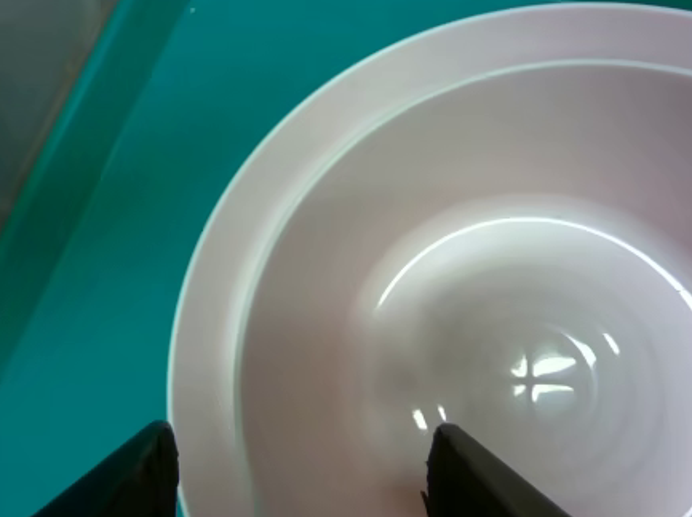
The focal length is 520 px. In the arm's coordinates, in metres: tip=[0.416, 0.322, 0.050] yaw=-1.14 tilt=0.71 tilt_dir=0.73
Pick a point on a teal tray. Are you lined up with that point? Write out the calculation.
Teal tray: at (221, 47)
Where the gripper would land if lowered straight down: (344, 431)
Gap right in the image ≈ -0.046 m
Gap up in the image ≈ 0.135 m
Image right, in the arm's axes = (cos(yaw), sin(yaw)) = (cos(-1.14), sin(-1.14)) = (0.418, -0.909)
Image up, in the arm's axes = (-sin(yaw), cos(yaw)) = (0.909, 0.418)
Move = gap right × image right + gap up × image up = -0.046 × (0.418, -0.909) + 0.135 × (0.909, 0.418) = (0.103, 0.098) m
Goal = tip + move = (0.416, 0.322) + (0.103, 0.098) = (0.519, 0.420) m
Length of the move = √(0.103² + 0.098²) = 0.142 m
Lined up (within 0.02 m)? 0.142 ≥ 0.02, so no
